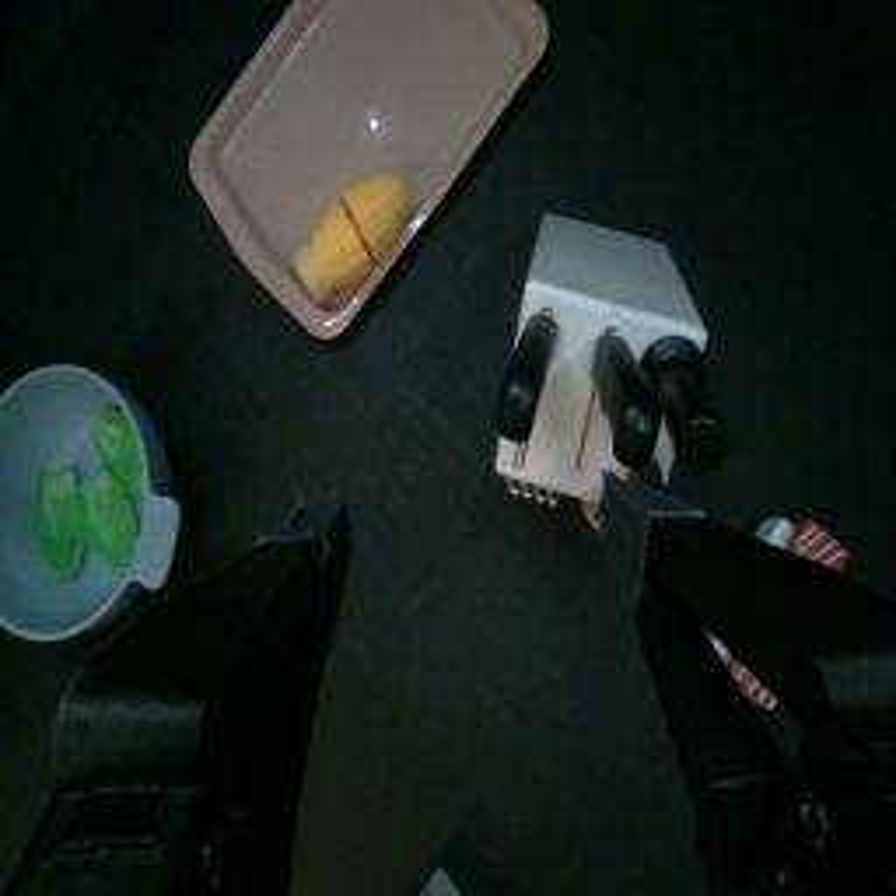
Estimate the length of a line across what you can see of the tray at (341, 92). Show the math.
Real size ≈ 15.6 cm
Edges: (261, 53), (449, 187)
Size in pixels = √((449 − 261)² + (187 − 53)²) = 231 px
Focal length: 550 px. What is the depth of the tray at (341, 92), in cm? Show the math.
Distance from the camera = focal length × real size ÷ size in pixels = 550 × 15.6 ÷ 231 = 37.1 cm
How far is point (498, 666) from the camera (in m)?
0.32
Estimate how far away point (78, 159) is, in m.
0.41
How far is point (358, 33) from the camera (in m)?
0.38
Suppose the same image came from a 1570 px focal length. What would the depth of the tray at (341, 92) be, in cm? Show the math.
Distance from the camera = focal length × real size ÷ size in pixels = 1570 × 15.6 ÷ 231 = 106.0 cm
